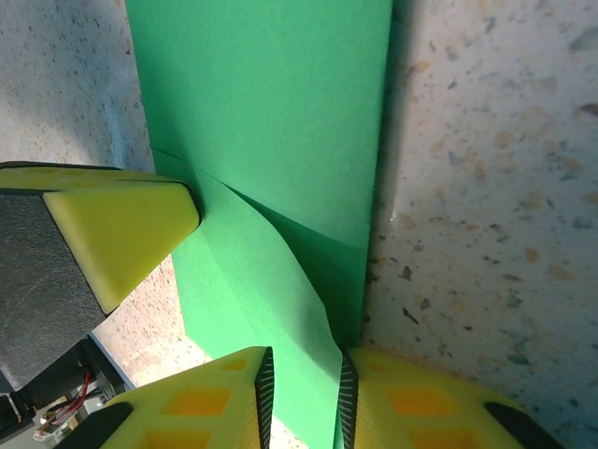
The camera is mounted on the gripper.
- camera-nearest of the table at (x=486, y=167) and the sheet at (x=270, y=104): table
- distance from point (x=167, y=394) to the sheet at (x=270, y=104) (cm): 6.4
- depth at point (x=167, y=394) (cm): 6.6
- Euclidean the table at (x=486, y=167)–point (x=404, y=119) (cm): 1.6
- excess range of point (x=35, y=196) relative to point (x=404, y=119) (cm): 2.5
- point (x=486, y=311) depth value (cm): 6.5
